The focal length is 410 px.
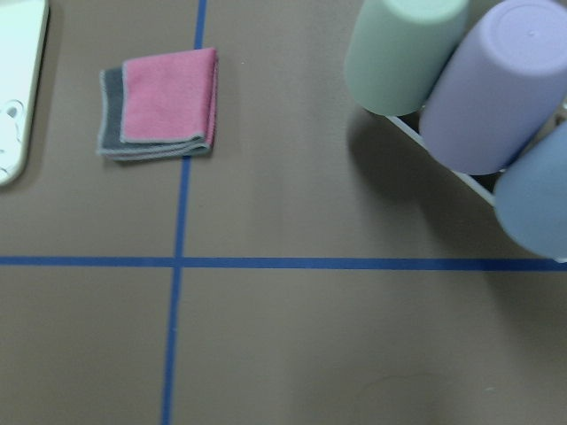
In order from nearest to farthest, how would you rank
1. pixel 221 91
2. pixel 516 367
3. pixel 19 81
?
pixel 516 367, pixel 221 91, pixel 19 81

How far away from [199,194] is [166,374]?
6.99 inches

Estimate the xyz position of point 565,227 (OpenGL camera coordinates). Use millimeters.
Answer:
(165, -10, -238)

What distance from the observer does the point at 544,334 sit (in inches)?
12.60

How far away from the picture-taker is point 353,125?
398 mm

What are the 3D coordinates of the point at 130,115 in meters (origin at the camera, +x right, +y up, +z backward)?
(-0.167, 0.105, -0.447)

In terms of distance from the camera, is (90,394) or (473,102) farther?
(90,394)

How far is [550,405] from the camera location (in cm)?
30.8

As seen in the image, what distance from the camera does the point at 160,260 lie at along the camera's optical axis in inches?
16.33

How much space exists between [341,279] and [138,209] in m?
0.226

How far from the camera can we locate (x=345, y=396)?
1.131 feet

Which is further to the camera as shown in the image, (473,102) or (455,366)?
(455,366)

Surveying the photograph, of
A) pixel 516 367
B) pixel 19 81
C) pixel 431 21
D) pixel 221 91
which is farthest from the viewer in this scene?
pixel 19 81

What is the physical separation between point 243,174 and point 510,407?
0.997 feet

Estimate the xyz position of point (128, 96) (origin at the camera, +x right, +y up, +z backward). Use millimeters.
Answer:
(-173, 128, -453)

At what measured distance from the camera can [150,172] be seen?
0.442 metres

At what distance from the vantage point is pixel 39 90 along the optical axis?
0.508m

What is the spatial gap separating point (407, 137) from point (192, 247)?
23.4cm

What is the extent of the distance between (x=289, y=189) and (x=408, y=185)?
11.2 centimetres

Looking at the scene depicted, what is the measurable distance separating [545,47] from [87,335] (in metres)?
0.448

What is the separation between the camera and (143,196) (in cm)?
43.7

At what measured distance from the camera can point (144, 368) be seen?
0.394 meters
